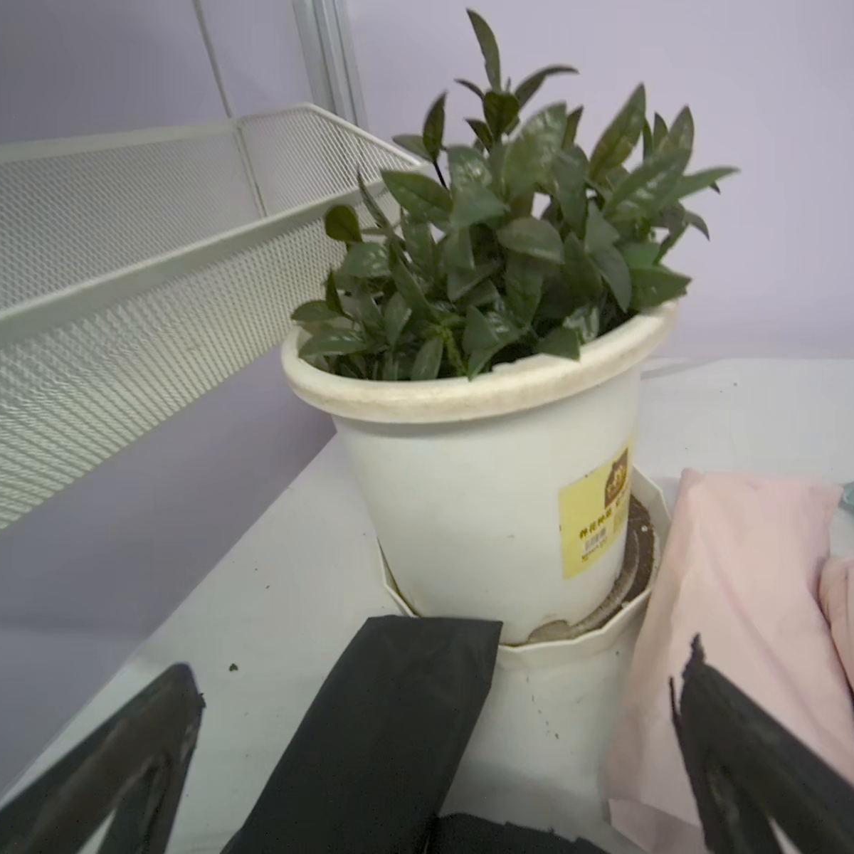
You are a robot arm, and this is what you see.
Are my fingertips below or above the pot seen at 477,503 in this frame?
below
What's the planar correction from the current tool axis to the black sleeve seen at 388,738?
left 21 mm, then down 84 mm
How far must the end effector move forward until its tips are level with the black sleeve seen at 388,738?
43 mm
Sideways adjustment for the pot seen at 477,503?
right 11 mm
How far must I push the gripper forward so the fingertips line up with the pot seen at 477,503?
82 mm
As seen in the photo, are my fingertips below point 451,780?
no
